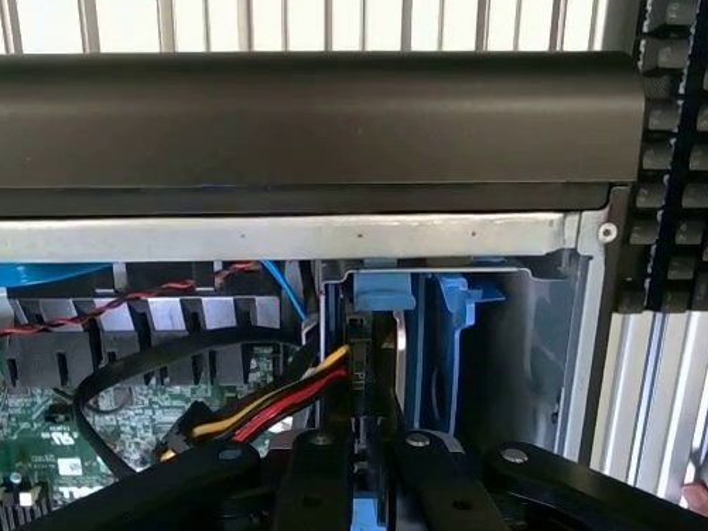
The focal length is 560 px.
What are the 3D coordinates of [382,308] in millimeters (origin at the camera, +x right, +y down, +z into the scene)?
(7, 12, 153)

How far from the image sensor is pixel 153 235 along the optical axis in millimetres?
132

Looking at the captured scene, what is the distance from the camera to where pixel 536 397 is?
0.188 meters

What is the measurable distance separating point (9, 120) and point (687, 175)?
29.7cm

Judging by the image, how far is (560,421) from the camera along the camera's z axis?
6.66 inches

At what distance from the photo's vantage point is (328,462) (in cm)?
10.0

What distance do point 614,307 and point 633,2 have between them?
15.9 cm

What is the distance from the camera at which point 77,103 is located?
12.1 cm

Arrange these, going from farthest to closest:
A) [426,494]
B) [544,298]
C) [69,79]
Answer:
1. [544,298]
2. [69,79]
3. [426,494]

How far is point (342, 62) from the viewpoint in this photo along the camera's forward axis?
0.129 meters

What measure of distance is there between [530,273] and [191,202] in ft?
0.311

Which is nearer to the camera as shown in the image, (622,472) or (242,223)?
(242,223)

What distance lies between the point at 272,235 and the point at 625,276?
0.244 m

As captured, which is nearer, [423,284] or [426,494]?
[426,494]

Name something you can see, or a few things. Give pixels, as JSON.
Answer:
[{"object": "disk", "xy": [369, 527]}]

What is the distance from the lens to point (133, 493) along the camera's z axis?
0.087 metres

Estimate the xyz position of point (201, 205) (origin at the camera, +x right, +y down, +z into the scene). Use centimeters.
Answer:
(-3.7, -1.4, 13.0)

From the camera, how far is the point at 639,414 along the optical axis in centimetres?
37.5
